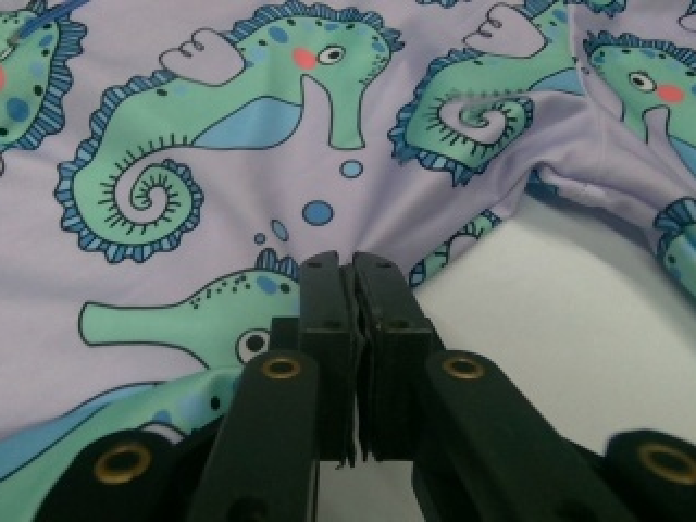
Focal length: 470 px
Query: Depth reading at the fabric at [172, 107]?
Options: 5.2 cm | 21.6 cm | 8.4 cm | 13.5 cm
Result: 13.5 cm
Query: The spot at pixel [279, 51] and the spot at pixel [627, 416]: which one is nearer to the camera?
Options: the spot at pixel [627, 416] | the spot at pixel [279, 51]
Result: the spot at pixel [627, 416]
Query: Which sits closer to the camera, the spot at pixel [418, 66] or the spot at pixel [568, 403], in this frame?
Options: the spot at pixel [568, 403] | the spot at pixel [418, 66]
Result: the spot at pixel [568, 403]
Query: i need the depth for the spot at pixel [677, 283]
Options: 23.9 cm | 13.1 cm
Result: 13.1 cm
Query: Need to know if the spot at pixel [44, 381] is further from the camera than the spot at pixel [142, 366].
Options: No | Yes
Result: No
